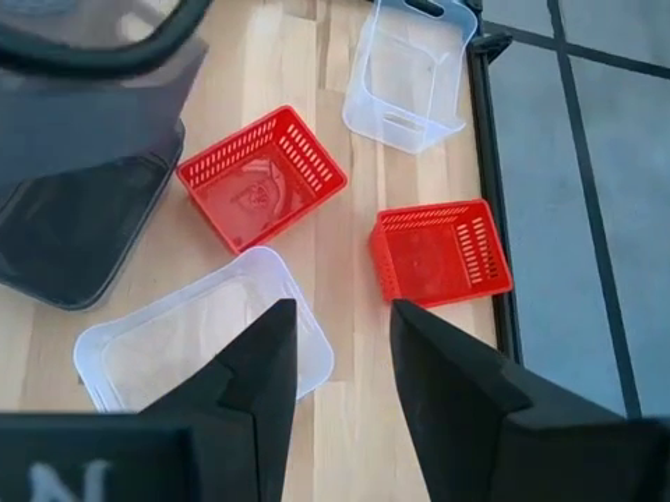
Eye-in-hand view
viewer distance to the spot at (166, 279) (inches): 18.5
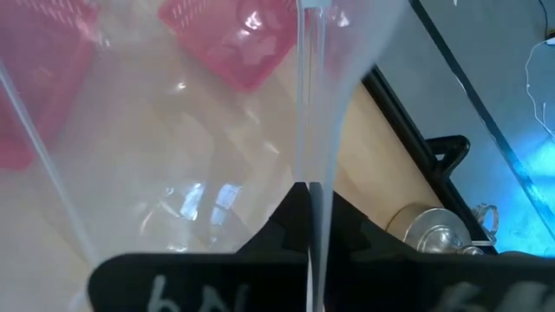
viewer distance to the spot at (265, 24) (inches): 13.9
